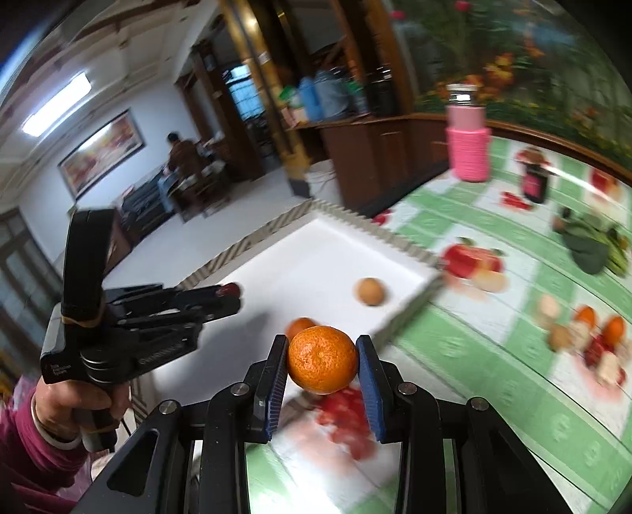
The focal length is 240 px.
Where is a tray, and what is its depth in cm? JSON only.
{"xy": [316, 252], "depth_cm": 31.1}
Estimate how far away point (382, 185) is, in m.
1.43
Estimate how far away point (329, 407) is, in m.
0.18
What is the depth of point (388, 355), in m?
0.20
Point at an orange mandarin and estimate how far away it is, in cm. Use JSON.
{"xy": [322, 359], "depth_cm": 10.3}
